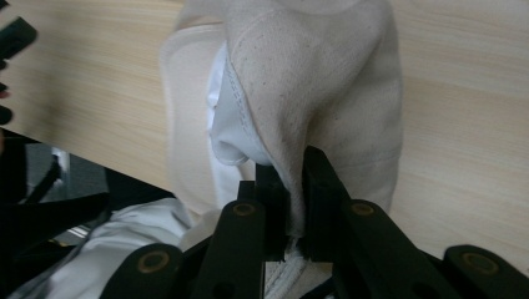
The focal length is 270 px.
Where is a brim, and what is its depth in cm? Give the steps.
Location: (190, 47)
Endpoints: (185, 203), (193, 27)
Apparent size = √((193 - 185)² + (203 - 27)²) = 176 px
True size ≈ 19.6 cm
Distance = focal length · true size / apparent size = 270 · 19.6 / 176 = 30.1 cm
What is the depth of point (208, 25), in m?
0.266
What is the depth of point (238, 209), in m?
0.073
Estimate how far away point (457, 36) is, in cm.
20.6
